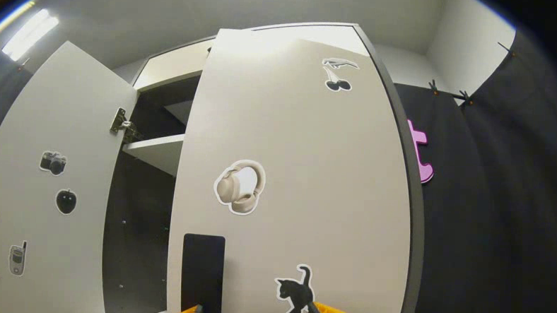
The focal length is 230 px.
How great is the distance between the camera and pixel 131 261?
36.7 cm

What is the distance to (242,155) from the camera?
0.259 m

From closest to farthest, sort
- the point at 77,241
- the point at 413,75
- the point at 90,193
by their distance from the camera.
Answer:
the point at 77,241 → the point at 90,193 → the point at 413,75

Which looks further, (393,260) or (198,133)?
(198,133)

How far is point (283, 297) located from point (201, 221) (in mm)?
130

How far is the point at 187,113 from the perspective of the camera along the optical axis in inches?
22.56

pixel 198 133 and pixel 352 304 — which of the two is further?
pixel 198 133

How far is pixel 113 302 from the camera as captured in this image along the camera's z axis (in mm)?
273

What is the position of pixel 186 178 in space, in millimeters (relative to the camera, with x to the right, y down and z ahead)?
(-109, 27, 250)

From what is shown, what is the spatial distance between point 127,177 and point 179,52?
1.206 ft

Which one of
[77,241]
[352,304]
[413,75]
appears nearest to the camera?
[352,304]

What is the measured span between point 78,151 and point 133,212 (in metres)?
0.208

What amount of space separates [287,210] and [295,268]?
0.227 feet

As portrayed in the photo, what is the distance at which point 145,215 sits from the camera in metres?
0.449

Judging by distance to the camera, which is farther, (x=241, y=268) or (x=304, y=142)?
(x=304, y=142)

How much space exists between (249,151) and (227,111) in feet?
0.250

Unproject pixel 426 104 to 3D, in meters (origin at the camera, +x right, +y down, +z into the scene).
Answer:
(0.644, -0.294, 0.809)

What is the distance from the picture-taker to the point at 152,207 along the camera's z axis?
0.474 metres

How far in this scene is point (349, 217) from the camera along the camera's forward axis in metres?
0.220

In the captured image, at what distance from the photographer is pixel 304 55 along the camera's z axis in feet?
1.109

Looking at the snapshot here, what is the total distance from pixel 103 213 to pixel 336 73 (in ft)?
1.608

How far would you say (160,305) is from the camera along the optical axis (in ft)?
1.343

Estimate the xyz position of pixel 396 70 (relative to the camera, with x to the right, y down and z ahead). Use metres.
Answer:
(0.890, -0.782, 1.428)
